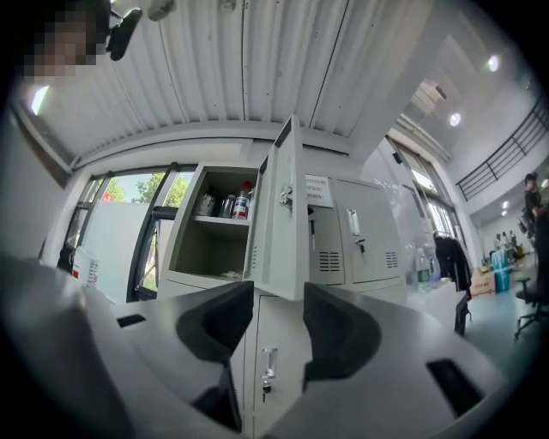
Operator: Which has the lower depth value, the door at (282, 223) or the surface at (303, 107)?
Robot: door at (282, 223)
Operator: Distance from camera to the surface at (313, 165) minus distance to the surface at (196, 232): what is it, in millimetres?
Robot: 709
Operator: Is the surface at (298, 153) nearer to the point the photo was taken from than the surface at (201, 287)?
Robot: yes
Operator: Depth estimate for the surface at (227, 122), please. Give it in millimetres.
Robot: 1165
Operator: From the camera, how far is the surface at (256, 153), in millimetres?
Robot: 1183
